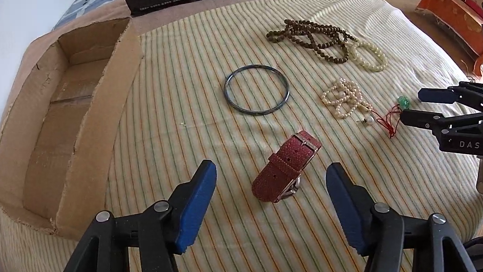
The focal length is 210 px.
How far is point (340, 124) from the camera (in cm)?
20.8
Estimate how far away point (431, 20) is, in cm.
122.4
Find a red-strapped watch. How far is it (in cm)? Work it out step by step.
Location: (276, 183)
Opposite edges: (270, 157), (299, 177)
Size in pixels = √((299 - 270)² + (177 - 157)²) = 35 px
Real size ≈ 2.2 cm
Distance = focal length · real size / size in pixels = 210 · 2.2 / 35 = 13.2 cm
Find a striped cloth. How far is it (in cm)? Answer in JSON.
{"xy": [263, 267], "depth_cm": 12.7}
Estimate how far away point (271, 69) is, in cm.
24.5
